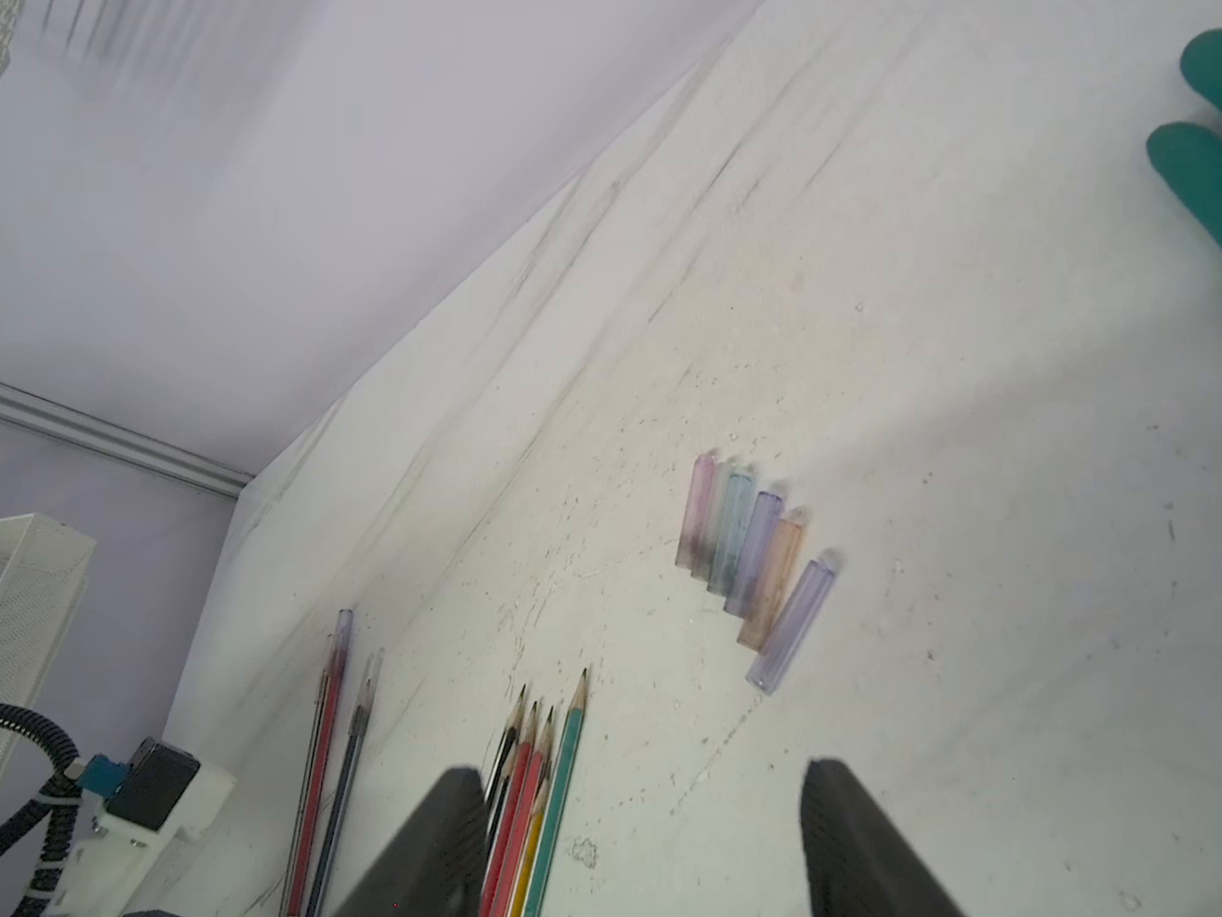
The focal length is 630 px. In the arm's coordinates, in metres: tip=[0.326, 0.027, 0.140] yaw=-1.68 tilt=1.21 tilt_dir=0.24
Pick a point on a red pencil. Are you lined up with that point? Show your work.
Red pencil: pixel (507, 866)
Where the gripper would land, going straight down: (944, 850)
Offset right in the picture ≈ -0.186 m
Offset up in the picture ≈ 0.000 m
Picture right, in the arm's axes = (cos(yaw), sin(yaw)) = (cos(-1.68), sin(-1.68)) = (-0.109, -0.994)
Picture up, in the arm's axes = (-sin(yaw), cos(yaw)) = (0.994, -0.109)
Move = offset right · picture right + offset up · picture up = -0.186 · (-0.109, -0.994) + 0.000 · (0.994, -0.109) = (0.020, 0.185) m
New position = tip + move = (0.326, 0.027) + (0.020, 0.185) = (0.346, 0.212) m
Distance to move = √(0.020² + 0.185²) = 0.186 m
Lined up (within 0.02 m)? 0.186 ≥ 0.02, so no
